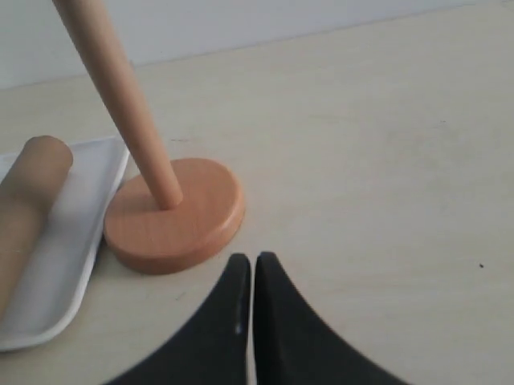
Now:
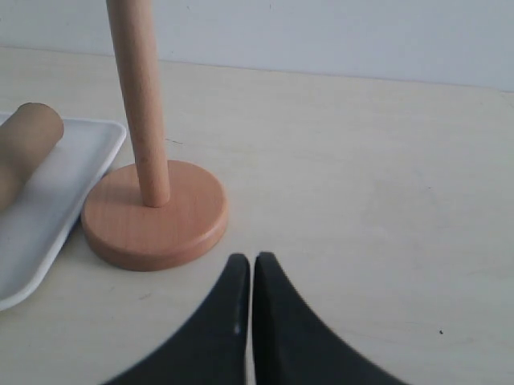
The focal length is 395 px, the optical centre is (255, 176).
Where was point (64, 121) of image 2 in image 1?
[71, 147]
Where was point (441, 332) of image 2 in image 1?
[481, 265]
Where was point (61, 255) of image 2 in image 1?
[95, 275]
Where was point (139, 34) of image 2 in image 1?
[100, 43]
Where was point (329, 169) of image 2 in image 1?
[337, 128]
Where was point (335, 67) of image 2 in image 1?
[324, 23]
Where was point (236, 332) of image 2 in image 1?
on the gripper
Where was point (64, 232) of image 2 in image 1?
[92, 252]
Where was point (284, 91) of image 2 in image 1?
[277, 61]
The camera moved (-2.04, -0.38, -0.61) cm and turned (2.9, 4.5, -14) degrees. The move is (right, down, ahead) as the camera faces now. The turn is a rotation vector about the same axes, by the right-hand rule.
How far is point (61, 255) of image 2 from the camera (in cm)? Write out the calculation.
Match in image 1: (95, 275)
Lens distortion: small
With the camera's turn undone = (95, 275) rotated by (-2.9, -4.5, 14) degrees = (33, 253)
Disparity in x = 33 - 61 = -28 px
Pixels from centre = 33 - 255 = -222 px
Depth = (focal length × move right - pixels from centre × move ahead) / disparity = (395 × (-2.04) - (-222) × (-0.61)) / (-28) = (-805.8 - 135.42) / (-28) = -941.22 / (-28) = 33.6 cm
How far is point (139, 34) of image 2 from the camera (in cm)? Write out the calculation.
Match in image 1: (100, 43)
Lens distortion: small
With the camera's turn undone = (100, 43) rotated by (-2.9, -4.5, 14) degrees = (102, 23)
Disparity in x = 102 - 139 = -37 px
Pixels from centre = 102 - 255 = -153 px
Depth = (focal length × move right - pixels from centre × move ahead) / disparity = (395 × (-2.04) - (-153) × (-0.61)) / (-37) = (-805.8 - 93.33) / (-37) = -899.13 / (-37) = 24.3 cm
